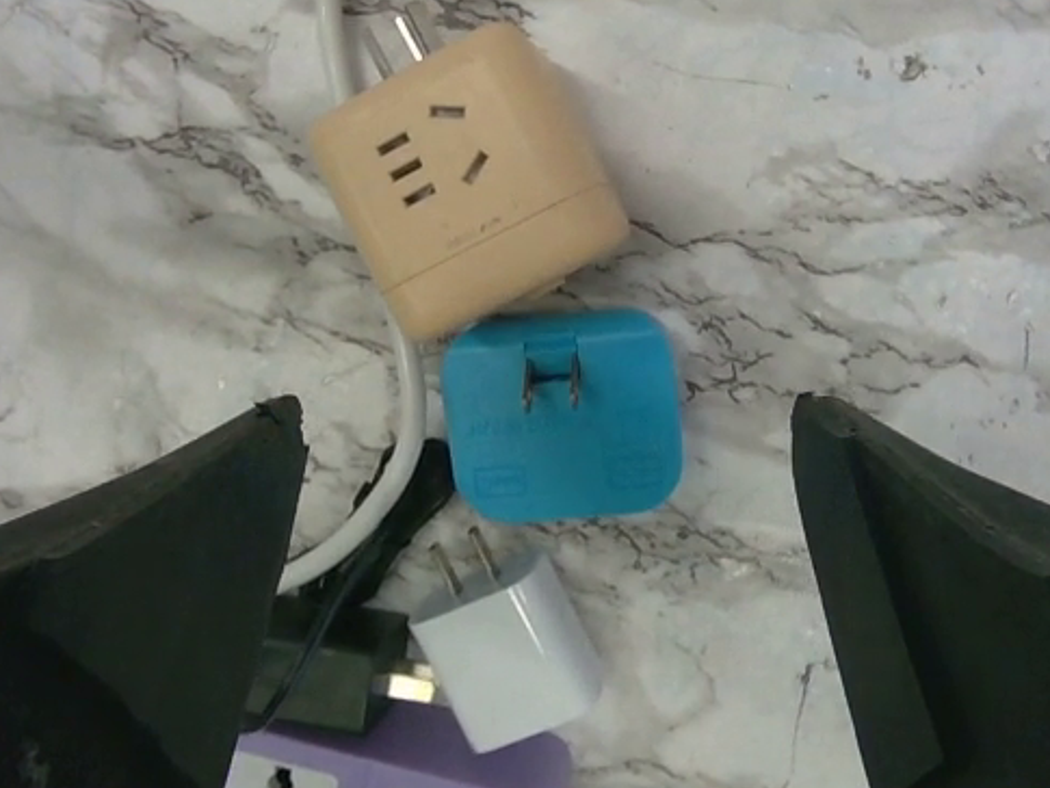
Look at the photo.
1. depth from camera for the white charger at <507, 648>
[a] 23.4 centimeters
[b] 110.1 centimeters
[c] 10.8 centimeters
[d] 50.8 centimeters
[a]
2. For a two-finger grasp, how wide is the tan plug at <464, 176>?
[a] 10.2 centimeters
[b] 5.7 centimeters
[b]
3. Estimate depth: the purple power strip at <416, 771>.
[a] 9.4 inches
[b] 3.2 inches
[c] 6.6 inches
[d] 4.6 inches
[a]
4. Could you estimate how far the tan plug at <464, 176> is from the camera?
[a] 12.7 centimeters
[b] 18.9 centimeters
[b]
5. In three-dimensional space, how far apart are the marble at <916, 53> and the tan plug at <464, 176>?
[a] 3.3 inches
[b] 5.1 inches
[b]
